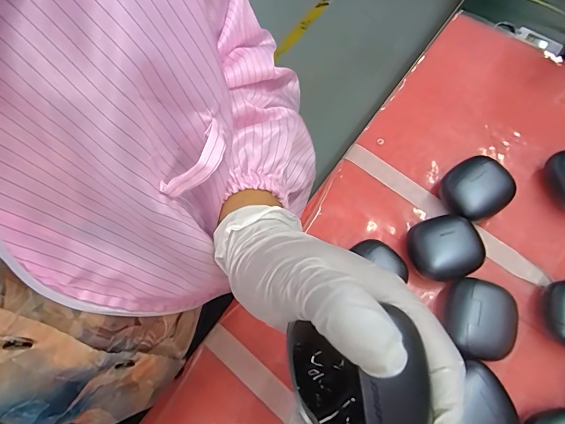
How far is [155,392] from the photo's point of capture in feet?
0.869

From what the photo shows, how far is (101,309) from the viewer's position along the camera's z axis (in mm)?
183

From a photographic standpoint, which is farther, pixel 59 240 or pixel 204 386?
pixel 204 386

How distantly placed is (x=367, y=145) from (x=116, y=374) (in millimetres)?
280

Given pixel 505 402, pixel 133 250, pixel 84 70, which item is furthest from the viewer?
pixel 505 402

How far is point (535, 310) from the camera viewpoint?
299 mm

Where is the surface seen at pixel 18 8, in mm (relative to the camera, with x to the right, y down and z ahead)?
(-85, -65, 120)

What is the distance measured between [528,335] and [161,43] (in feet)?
1.060

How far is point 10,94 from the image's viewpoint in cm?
12.8

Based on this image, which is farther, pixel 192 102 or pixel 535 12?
pixel 535 12

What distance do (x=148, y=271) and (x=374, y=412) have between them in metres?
0.124

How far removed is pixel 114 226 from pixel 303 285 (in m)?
0.094

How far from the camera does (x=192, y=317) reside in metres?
0.278

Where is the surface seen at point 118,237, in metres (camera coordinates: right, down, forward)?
(-0.076, 0.012, 0.174)

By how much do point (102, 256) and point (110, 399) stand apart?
0.130 metres

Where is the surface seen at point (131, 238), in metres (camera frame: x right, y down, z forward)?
(-0.072, 0.013, 0.177)

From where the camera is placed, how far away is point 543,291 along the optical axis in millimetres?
301

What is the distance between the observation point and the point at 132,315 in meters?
0.203

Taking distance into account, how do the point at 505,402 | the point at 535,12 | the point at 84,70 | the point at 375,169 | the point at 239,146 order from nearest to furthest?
the point at 84,70 < the point at 239,146 < the point at 505,402 < the point at 375,169 < the point at 535,12

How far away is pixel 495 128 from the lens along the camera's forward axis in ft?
1.181

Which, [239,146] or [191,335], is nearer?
[239,146]

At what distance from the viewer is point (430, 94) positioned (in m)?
0.377

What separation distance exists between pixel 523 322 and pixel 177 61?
1.024 ft
